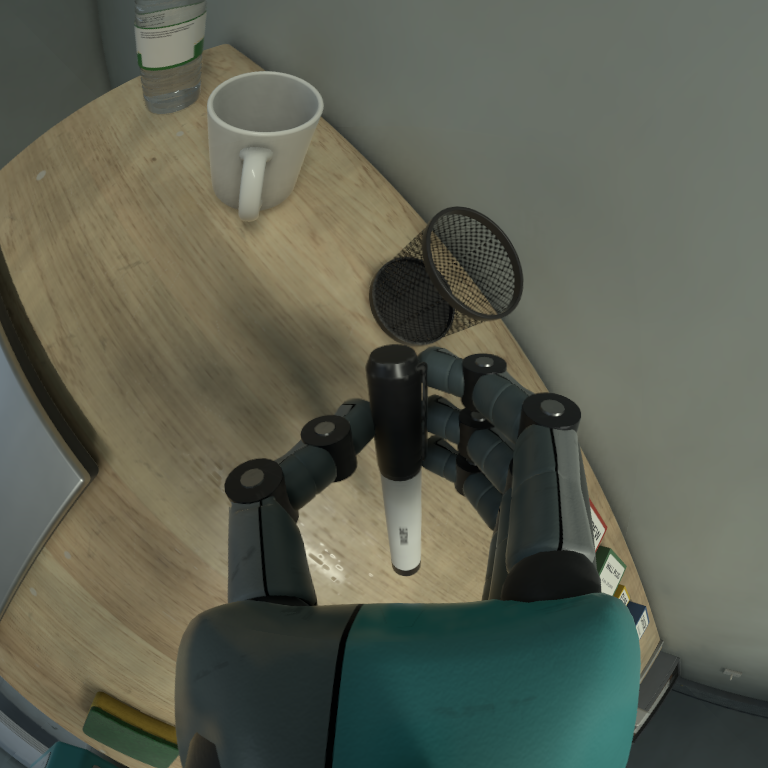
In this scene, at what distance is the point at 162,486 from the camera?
7.60 inches

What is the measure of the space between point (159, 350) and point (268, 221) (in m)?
0.136

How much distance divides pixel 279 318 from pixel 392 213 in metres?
0.153

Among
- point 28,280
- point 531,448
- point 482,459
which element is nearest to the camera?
point 531,448

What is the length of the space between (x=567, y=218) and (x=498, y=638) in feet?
0.872

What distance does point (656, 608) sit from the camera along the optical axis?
502 millimetres

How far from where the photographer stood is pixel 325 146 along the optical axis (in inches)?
10.52

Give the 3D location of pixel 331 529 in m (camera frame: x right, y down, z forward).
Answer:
(-0.042, 0.115, 0.241)

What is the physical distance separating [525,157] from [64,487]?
0.383 m

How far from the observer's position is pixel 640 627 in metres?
0.388

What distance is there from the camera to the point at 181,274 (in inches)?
8.28

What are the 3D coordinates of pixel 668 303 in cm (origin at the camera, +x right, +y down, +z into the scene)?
(21.8, -6.2, 18.0)

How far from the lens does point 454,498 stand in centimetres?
28.8

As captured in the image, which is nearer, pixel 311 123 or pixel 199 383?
pixel 311 123

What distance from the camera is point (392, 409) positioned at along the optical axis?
0.103m

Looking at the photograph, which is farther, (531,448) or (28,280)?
(28,280)

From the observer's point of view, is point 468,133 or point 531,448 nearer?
point 531,448

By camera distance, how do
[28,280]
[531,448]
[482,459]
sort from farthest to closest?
[28,280]
[482,459]
[531,448]

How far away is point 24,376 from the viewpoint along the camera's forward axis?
0.399ft

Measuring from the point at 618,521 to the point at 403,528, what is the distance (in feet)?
1.642

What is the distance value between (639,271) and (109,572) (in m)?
0.469

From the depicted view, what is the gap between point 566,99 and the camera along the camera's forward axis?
0.432 ft

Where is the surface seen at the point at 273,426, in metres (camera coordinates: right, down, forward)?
(-0.081, 0.031, 0.231)
